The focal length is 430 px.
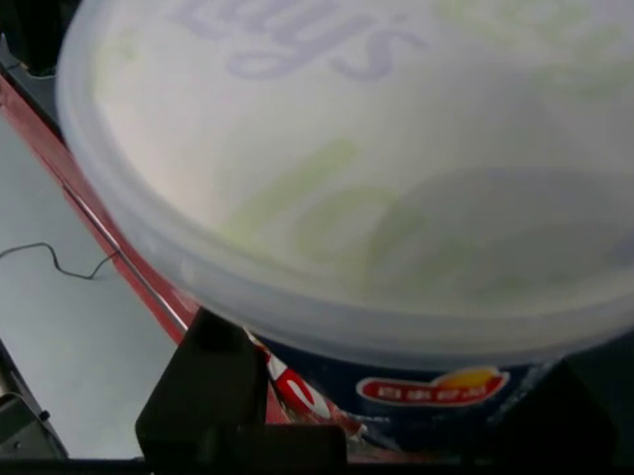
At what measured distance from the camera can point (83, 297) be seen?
4.517ft

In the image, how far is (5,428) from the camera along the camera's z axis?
448 mm

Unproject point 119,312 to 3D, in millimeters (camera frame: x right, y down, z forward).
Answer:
(-615, 233, 1343)

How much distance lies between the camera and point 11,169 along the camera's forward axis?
163.4 cm

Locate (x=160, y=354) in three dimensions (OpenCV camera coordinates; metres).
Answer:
(-0.456, 0.341, 1.259)

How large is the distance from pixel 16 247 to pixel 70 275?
0.794 feet

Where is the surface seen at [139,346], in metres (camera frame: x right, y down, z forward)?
(-0.529, 0.325, 1.284)

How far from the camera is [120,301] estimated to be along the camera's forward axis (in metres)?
1.361

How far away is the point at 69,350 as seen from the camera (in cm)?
129.3

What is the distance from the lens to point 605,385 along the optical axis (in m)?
0.253

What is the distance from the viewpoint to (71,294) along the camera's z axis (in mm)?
1384

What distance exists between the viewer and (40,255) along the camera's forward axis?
57.42 inches

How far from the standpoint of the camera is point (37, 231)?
1501mm
